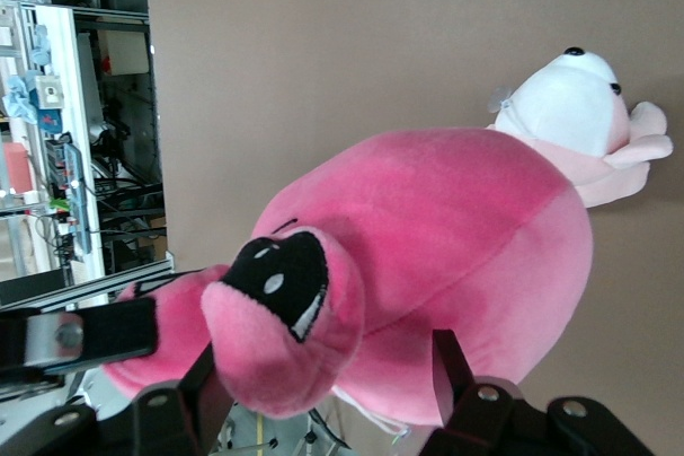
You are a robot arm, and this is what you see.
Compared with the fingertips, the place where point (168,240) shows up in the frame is higher.
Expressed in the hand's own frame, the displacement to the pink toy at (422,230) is 33 millimeters right, 43 millimeters up and 3 millimeters forward.
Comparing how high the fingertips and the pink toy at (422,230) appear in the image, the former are lower.
